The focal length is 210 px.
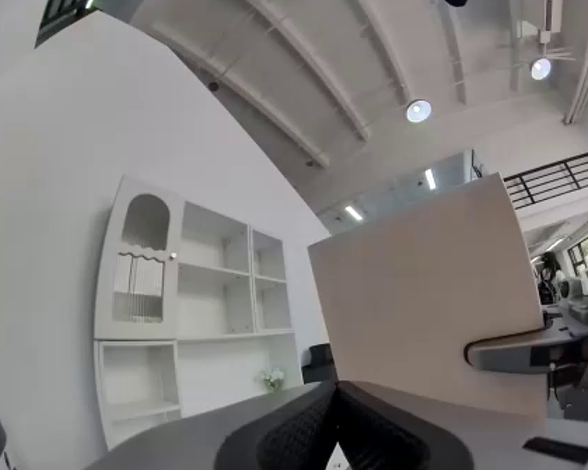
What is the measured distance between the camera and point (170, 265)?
2.572 ft

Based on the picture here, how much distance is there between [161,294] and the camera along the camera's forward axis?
71.1 cm

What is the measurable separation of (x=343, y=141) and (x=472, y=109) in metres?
3.718

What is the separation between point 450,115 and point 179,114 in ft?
20.846

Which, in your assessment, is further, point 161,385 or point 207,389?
point 207,389

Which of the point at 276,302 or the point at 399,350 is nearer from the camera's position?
the point at 399,350

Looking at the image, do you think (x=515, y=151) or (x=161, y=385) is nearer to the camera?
(x=161, y=385)

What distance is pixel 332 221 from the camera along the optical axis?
21.840 ft

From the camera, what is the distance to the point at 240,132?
1.968 m

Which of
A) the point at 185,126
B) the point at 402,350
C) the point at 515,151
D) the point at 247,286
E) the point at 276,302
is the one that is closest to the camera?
the point at 402,350

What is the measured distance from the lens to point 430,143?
5.204 meters

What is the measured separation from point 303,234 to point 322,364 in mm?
1246

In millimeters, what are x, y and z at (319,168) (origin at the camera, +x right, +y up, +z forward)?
(690, 1900, 6017)

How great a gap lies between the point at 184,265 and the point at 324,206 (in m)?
5.658

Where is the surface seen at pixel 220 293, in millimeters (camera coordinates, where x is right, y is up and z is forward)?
(-422, -314, 1163)

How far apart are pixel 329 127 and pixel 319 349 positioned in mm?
5272

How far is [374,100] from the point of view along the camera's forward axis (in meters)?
4.571

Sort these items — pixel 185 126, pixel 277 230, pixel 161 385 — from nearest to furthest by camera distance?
pixel 161 385, pixel 185 126, pixel 277 230

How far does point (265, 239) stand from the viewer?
4.469 feet

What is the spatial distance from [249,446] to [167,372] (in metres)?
0.883

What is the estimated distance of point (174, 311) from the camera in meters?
0.717

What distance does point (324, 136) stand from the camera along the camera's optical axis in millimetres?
5412

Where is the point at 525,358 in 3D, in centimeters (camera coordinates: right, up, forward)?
(18.7, -9.4, 8.8)
